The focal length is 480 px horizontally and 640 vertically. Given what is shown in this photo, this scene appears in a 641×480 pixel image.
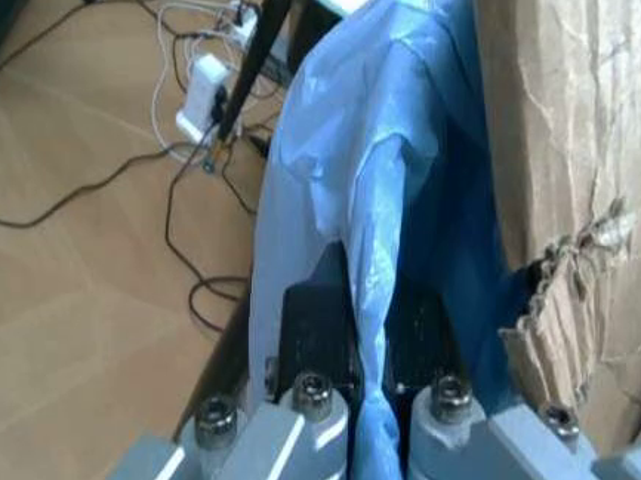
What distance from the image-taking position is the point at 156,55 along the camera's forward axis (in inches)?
55.39

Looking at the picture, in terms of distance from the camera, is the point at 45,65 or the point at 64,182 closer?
the point at 64,182

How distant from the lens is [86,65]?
1254 millimetres

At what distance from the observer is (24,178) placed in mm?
1006

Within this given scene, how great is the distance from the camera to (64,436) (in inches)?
31.08

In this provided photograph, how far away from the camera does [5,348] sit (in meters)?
0.82

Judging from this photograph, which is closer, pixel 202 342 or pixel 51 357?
pixel 51 357

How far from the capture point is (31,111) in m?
1.10

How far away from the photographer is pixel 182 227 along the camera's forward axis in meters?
1.13

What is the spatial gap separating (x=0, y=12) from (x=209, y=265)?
0.67m

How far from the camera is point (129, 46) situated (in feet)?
4.51

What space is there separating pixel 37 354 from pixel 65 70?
2.036ft

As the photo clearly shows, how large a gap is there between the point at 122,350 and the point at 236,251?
1.121ft

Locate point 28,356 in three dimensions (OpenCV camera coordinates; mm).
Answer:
(-515, 154, 828)

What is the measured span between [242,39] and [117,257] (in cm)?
83.3

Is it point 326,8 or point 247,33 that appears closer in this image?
point 326,8

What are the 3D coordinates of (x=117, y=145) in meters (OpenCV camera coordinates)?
(-0.494, -0.170, 1.168)
